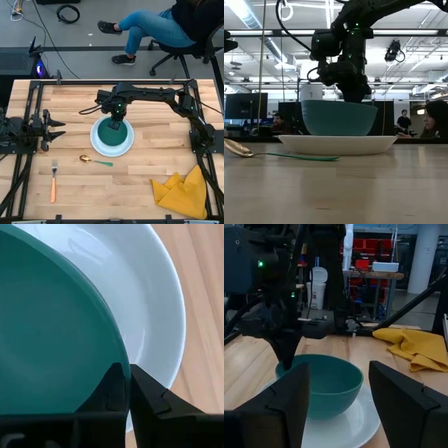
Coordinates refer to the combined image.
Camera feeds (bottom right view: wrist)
[request] What's the camera's distance to pixel [247, 287]?
[reply] 24.2 centimetres.
[request] Tell me how far into the scene the bowl at [321, 385] sits, measured from the camera.
[reply] 40.1 centimetres.
[request] Is the gap between the camera and the plate at [362, 417] smaller than 60 centimetres?
[reply] Yes.
[request] Does pixel [246, 316] lie farther from the camera than pixel [433, 257]?
[reply] No.
[request] whether pixel [331, 330] is farther from the viewer than pixel [363, 352]
[reply] No.
[request] I wonder if pixel [379, 380] is further away from the camera than pixel [367, 438].
[reply] No.
